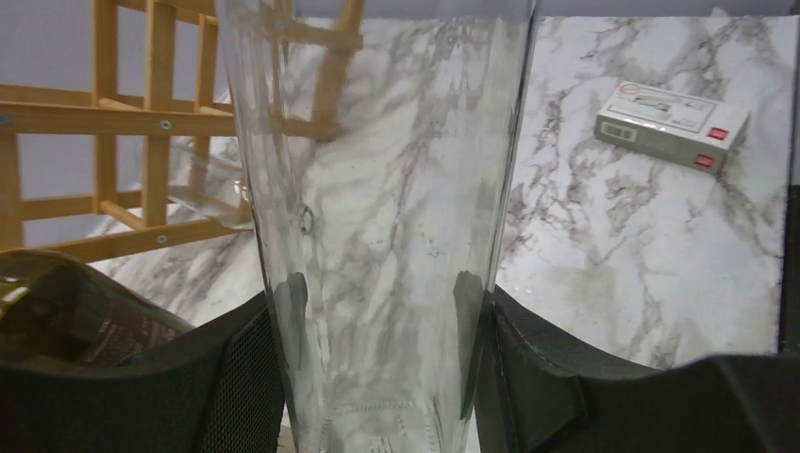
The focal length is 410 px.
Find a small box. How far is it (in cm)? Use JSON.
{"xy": [684, 129], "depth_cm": 35.2}
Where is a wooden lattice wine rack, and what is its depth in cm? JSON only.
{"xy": [101, 113], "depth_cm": 30.0}
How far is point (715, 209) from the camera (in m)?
0.340
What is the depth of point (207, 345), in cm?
8.2
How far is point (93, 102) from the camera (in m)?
0.388
